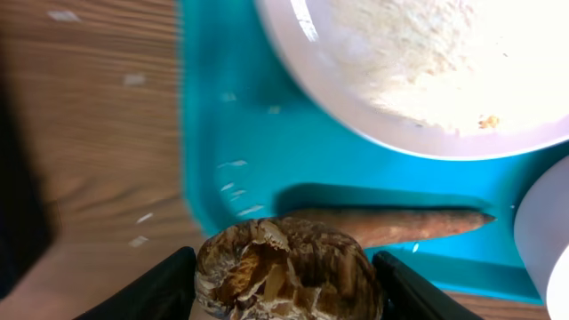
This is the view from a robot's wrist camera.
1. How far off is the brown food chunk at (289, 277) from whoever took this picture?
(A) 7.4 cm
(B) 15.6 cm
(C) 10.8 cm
A
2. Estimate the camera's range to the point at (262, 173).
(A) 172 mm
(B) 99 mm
A
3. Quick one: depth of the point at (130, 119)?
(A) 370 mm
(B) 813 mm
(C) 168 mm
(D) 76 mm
C
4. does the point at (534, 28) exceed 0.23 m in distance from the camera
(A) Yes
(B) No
B
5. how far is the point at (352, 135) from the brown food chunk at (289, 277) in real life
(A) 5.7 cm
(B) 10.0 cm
B
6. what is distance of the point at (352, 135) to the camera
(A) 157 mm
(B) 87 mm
A
